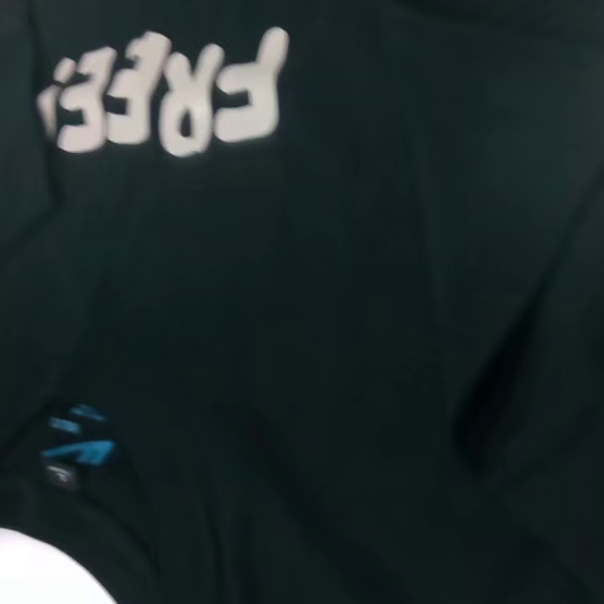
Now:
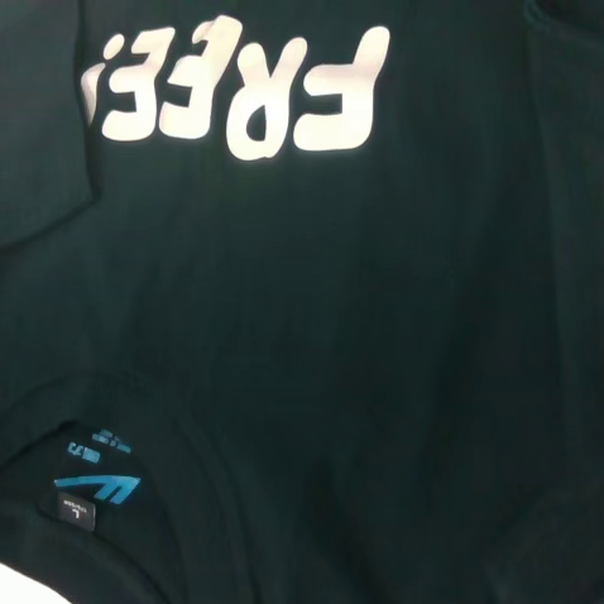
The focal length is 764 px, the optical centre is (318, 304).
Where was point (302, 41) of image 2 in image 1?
[215, 46]
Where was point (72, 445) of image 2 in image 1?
[53, 419]
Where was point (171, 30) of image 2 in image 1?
[108, 49]
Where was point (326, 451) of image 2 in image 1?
[259, 395]
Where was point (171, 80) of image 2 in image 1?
[111, 93]
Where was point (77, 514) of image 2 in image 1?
[63, 478]
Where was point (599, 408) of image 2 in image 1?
[458, 325]
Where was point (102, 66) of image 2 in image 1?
[54, 87]
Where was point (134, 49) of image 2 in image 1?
[79, 70]
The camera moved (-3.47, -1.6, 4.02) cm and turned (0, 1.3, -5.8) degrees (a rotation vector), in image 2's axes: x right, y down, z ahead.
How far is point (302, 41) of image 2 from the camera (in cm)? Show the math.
Same point in image 1: (215, 46)
Lens distortion: small
With the camera's turn undone = (215, 46) rotated by (0, -1.3, 5.8) degrees = (224, 35)
Disparity in x = 224 - 302 = -78 px
Pixels from centre = 224 - 318 = -94 px
Depth = (focal length * move right - pixels from centre * move ahead) / disparity = (764 * (-3.47) - (-94) * 4.02) / (-78) = (-2651.08 - (-377.88)) / (-78) = -2273.2 / (-78) = 29.1 cm
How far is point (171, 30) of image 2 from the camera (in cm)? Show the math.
Same point in image 1: (108, 49)
Lens distortion: small
With the camera's turn undone = (108, 49) rotated by (0, -1.3, 5.8) degrees = (116, 27)
Disparity in x = 116 - 171 = -55 px
Pixels from centre = 116 - 318 = -202 px
Depth = (focal length * move right - pixels from centre * move ahead) / disparity = (764 * (-3.47) - (-202) * 4.02) / (-55) = (-2651.08 - (-812.04)) / (-55) = -1839.04 / (-55) = 33.4 cm
